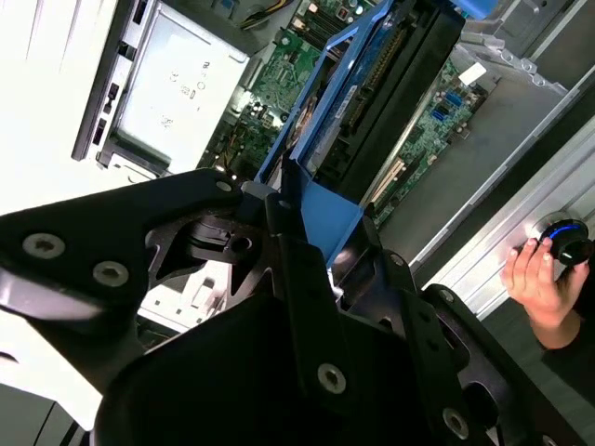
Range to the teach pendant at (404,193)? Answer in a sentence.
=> I can't find the teach pendant in this picture.
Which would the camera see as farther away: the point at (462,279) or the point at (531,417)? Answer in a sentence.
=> In this photo, of the point at (462,279) and the point at (531,417), the more distant one is the point at (462,279).
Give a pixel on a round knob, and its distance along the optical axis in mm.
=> (568,243), 499 mm
